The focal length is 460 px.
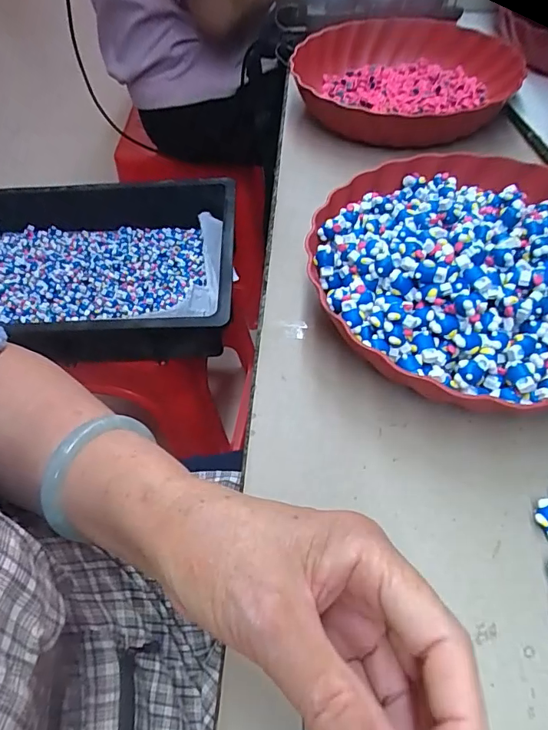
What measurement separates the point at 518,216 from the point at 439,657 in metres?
0.314

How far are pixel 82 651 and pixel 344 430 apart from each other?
20.9 centimetres

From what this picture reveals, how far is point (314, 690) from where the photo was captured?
0.136 m

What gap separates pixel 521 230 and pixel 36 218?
2.576 feet

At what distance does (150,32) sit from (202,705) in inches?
37.42

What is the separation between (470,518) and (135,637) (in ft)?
0.768

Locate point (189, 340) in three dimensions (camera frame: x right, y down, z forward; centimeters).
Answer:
(-10.9, -3.1, 60.3)

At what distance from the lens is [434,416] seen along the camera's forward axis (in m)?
0.298

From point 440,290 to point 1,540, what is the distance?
26.4 centimetres

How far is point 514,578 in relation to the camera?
0.797 ft

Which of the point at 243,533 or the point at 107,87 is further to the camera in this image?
the point at 107,87

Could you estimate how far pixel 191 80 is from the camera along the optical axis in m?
0.891

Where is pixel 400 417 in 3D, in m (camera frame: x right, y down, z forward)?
(0.082, 0.034, 0.301)

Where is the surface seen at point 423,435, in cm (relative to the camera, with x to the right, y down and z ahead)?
(9.5, 4.5, 29.5)

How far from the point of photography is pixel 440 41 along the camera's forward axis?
64.1cm

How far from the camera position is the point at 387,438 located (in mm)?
298

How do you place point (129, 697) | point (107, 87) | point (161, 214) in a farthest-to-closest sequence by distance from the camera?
point (107, 87) > point (161, 214) > point (129, 697)

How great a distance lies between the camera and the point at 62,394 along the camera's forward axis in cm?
27.0

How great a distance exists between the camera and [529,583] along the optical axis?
241 mm

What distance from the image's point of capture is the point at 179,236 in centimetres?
80.7

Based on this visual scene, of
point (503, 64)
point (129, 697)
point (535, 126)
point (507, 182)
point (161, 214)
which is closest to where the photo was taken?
point (129, 697)

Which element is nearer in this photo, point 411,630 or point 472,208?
point 411,630

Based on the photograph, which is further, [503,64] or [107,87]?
[107,87]
